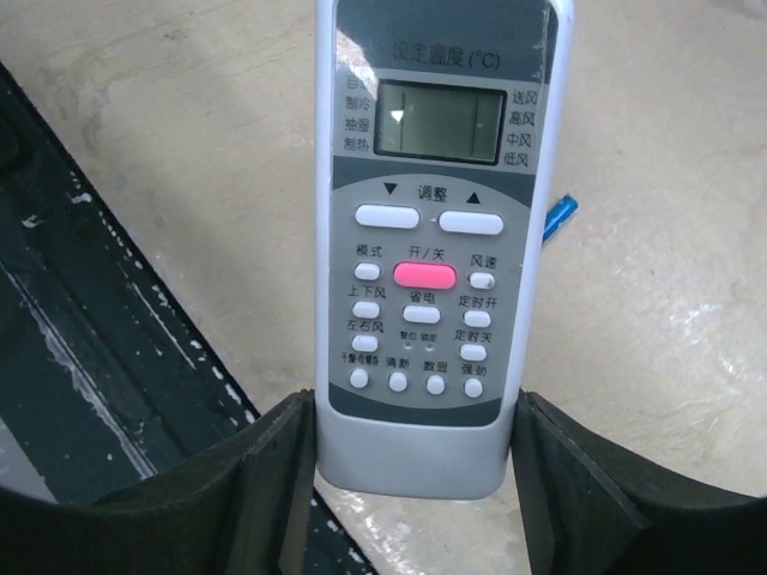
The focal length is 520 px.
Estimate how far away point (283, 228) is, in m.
0.30
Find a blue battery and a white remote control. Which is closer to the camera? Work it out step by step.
Blue battery: pixel (567, 206), depth ≈ 29.3 cm
White remote control: pixel (444, 71), depth ≈ 10.6 cm
Compare the depths: 10.6 < 29.3
Closer to the camera: white remote control
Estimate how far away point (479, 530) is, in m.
0.29
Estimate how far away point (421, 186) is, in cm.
11.4
